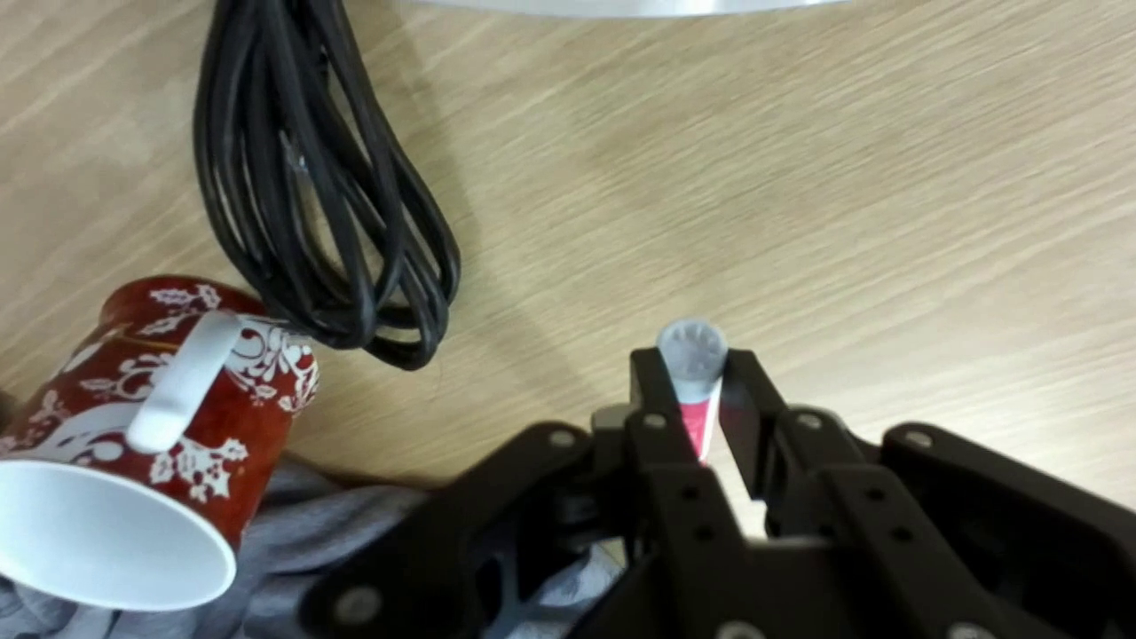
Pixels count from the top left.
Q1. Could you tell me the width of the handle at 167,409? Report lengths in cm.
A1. 1.3 centimetres

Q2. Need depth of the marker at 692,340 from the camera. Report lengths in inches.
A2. 6.8 inches

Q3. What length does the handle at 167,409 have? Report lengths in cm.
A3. 4.9 centimetres

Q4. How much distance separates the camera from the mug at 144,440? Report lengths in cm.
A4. 19.3 centimetres

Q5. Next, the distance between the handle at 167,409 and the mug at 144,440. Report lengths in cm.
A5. 1.4 centimetres

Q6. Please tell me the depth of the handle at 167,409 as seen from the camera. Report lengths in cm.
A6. 18.9 centimetres

